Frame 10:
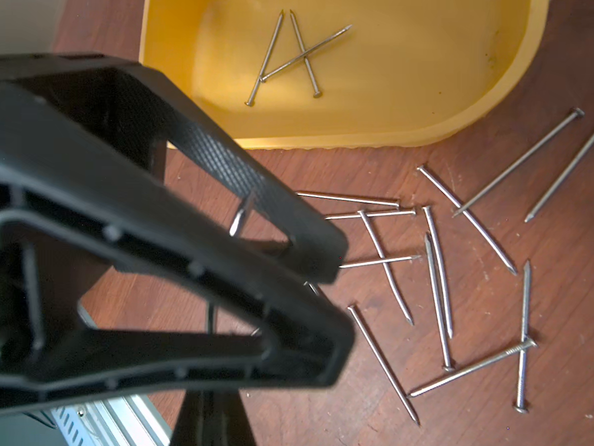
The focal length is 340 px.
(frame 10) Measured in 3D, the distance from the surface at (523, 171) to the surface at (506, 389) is 110 millimeters.
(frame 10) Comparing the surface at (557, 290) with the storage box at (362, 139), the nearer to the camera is the storage box at (362, 139).
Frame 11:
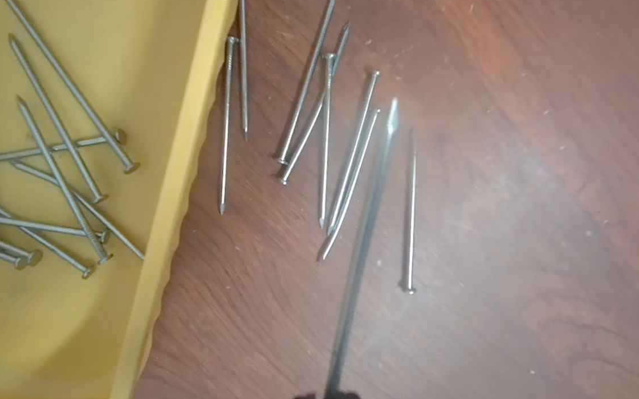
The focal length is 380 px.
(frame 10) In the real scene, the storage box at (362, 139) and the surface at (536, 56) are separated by 110 millimeters, point to point.
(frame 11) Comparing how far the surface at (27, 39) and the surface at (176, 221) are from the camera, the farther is the surface at (27, 39).
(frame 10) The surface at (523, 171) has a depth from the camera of 218 millimeters.
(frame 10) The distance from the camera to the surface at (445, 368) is 226 millimeters.
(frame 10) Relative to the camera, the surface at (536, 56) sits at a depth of 217 millimeters.
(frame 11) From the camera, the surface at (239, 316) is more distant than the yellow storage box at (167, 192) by 88 millimeters.
